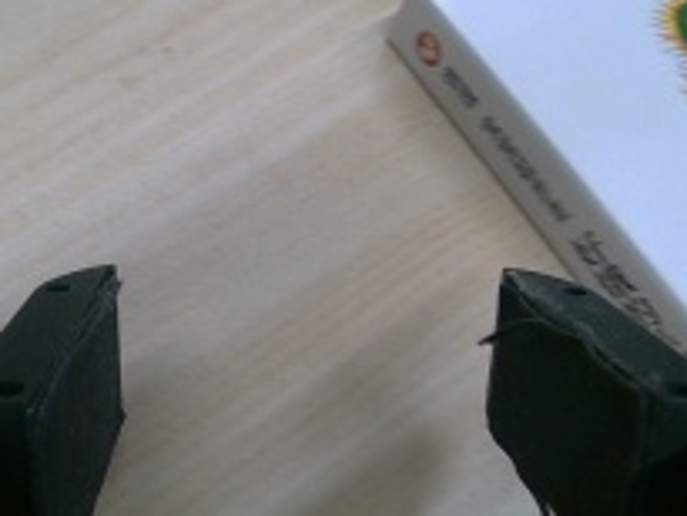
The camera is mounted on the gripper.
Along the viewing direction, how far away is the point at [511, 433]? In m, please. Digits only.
0.096

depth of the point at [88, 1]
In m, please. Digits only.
0.137

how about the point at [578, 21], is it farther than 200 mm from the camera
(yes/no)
no

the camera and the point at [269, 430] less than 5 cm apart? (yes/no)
no

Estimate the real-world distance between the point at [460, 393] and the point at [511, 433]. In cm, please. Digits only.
2.7

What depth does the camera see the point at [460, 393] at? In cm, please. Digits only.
12.3

